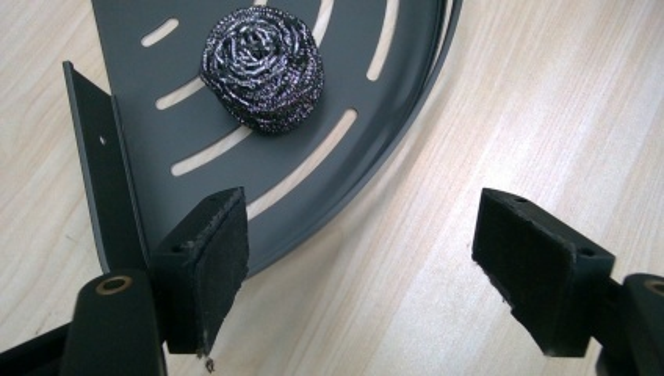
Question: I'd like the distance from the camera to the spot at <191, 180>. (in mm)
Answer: about 189 millimeters

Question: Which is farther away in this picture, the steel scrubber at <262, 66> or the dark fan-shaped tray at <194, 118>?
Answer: the dark fan-shaped tray

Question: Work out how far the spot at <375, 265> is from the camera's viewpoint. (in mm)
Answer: about 185 millimeters

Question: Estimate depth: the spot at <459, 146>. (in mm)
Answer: about 198 millimeters

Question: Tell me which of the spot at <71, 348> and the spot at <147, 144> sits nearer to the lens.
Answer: the spot at <71, 348>

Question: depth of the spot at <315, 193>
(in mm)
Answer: about 190 millimeters

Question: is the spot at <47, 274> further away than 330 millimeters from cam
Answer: no

